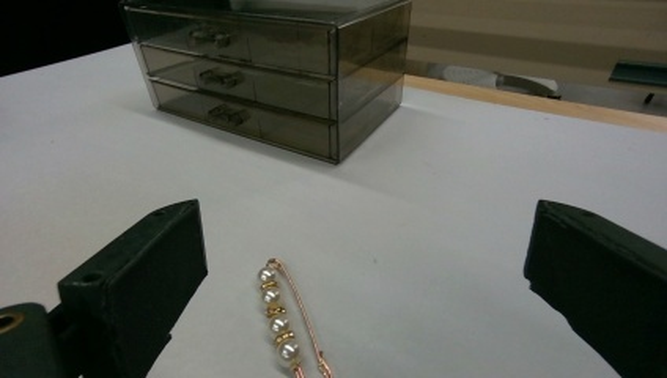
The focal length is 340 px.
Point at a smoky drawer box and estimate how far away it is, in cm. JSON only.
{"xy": [271, 66], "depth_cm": 25.8}
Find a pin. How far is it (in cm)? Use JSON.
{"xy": [282, 325], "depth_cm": 16.0}
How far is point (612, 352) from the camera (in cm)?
6.6
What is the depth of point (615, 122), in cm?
36.7
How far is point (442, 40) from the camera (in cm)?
131.9
